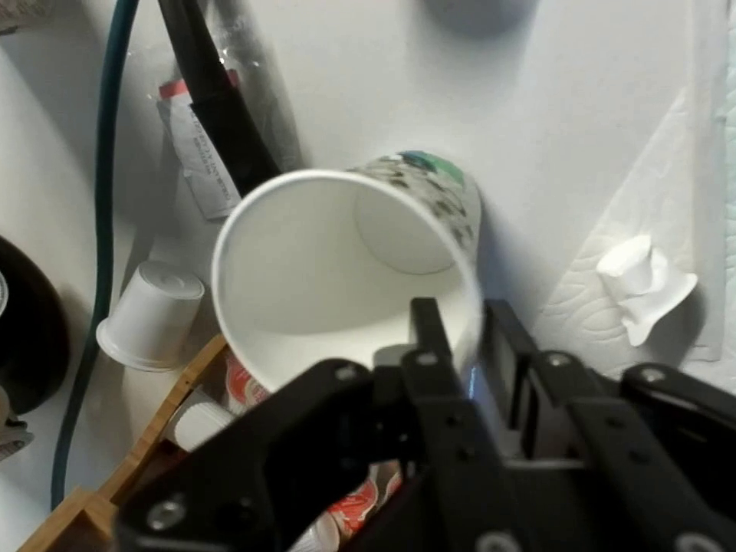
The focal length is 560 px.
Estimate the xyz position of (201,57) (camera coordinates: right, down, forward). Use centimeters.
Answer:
(-7.0, -9.1, 23.4)

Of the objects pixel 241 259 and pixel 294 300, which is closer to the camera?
pixel 241 259

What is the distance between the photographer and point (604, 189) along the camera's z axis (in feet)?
0.832

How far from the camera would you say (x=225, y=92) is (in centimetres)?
23.8

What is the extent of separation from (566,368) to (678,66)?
167 mm

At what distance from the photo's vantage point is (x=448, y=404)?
4.05 inches

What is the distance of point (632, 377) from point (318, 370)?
0.068 m

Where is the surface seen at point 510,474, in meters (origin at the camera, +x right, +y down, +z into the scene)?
(0.024, 0.033, 0.094)

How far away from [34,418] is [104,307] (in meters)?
0.135

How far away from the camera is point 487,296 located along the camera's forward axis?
0.941 feet

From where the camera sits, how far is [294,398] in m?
0.110

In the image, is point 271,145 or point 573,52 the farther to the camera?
point 271,145

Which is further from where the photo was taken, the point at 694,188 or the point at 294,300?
the point at 694,188

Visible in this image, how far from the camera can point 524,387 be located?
13.6 centimetres

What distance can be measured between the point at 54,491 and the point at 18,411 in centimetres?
7.1

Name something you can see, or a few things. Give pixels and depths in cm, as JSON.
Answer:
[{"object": "cup", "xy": [321, 268], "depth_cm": 22.5}]

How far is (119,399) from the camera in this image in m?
0.375

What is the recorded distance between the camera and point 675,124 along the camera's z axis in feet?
0.776
